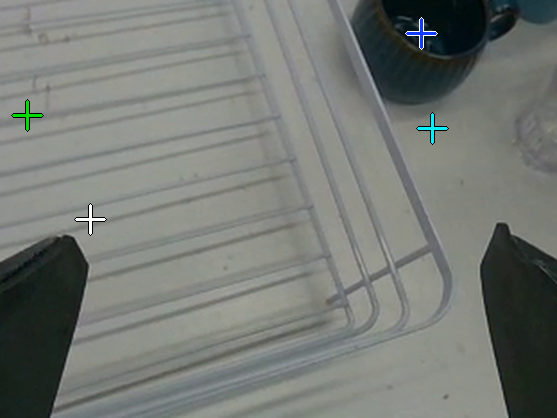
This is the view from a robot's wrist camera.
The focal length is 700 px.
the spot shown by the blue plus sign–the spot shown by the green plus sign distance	25.7 centimetres
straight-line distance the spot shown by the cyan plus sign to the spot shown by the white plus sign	22.3 centimetres
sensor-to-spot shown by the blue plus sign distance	46.4 centimetres
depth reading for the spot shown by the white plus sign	39.9 centimetres
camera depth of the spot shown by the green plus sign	41.2 centimetres
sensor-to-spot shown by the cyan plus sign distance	45.6 centimetres
